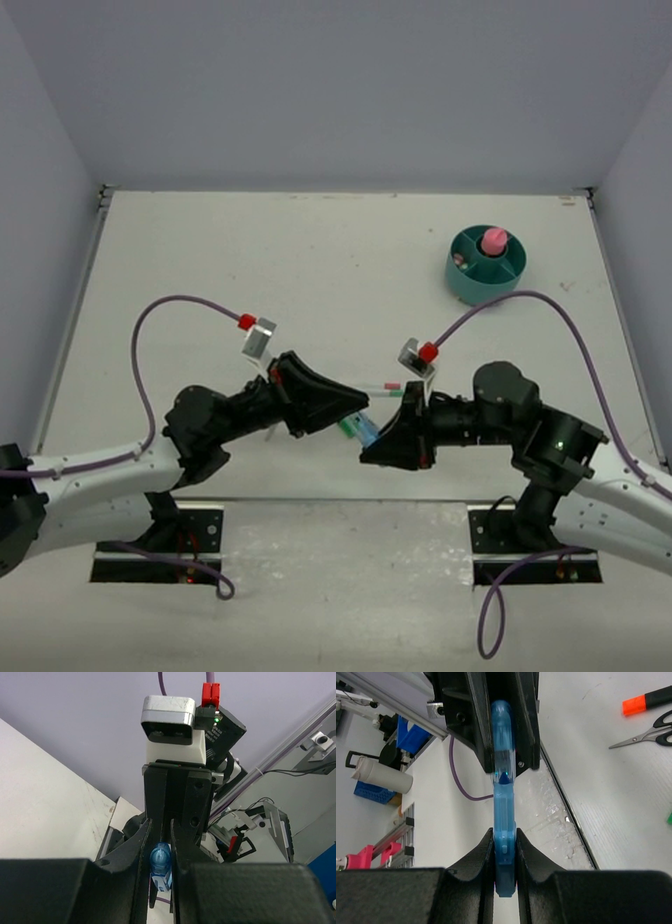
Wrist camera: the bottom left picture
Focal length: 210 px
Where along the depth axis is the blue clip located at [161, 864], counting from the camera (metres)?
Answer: 0.117 m.
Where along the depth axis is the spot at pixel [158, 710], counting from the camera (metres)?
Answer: 0.159 m.
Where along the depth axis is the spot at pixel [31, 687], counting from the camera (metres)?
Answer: 0.593 m.
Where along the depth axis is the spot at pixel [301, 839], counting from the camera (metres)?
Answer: 2.491 m.
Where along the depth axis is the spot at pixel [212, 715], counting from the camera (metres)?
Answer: 0.163 m.
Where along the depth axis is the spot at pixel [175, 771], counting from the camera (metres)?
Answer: 0.192 m.
